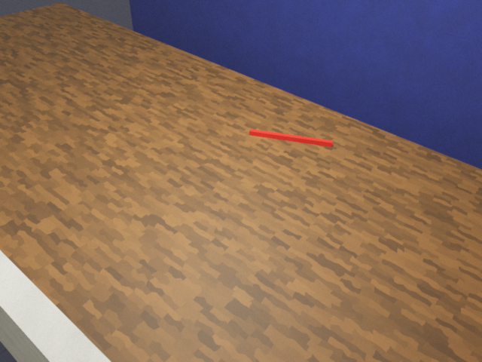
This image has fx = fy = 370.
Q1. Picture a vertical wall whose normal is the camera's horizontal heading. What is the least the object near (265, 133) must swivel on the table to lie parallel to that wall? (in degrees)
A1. 10°

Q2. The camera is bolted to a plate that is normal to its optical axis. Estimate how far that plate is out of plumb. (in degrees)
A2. 41°

